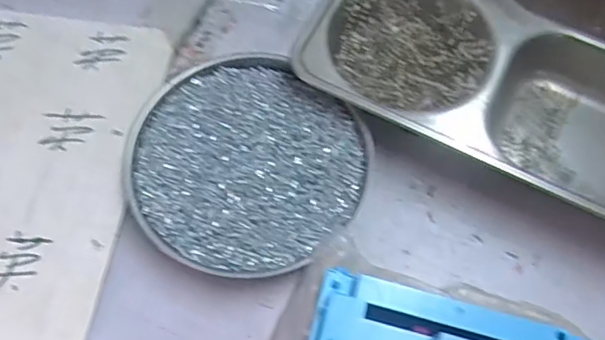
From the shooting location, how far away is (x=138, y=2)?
383 millimetres

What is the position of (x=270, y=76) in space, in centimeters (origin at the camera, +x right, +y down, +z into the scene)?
(-2.0, -5.7, 34.5)

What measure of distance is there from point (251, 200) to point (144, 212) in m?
0.059

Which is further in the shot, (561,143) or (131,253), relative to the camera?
(561,143)

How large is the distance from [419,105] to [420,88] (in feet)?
0.042

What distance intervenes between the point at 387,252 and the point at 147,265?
135mm

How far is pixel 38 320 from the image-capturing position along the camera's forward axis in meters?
0.297

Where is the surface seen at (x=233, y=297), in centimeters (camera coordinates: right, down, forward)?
(-3.7, 6.9, 30.3)

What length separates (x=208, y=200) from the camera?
315 mm

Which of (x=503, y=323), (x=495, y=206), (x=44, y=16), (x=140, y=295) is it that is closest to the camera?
(x=503, y=323)

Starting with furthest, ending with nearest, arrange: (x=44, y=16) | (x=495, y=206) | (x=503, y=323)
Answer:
(x=44, y=16)
(x=495, y=206)
(x=503, y=323)

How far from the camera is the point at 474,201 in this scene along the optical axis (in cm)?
33.5

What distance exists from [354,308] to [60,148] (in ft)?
0.672

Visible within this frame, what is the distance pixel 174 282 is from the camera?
304 millimetres

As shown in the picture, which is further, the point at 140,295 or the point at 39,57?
the point at 39,57

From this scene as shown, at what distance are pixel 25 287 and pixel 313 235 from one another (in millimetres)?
159

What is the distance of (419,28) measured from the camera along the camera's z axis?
0.352 m

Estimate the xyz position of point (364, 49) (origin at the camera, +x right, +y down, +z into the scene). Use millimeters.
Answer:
(39, -75, 350)

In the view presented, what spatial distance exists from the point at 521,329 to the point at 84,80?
0.290m

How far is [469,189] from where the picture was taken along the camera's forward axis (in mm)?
339

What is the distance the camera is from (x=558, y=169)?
335 mm

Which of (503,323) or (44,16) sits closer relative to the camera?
(503,323)

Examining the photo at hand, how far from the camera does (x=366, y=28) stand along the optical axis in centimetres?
35.6
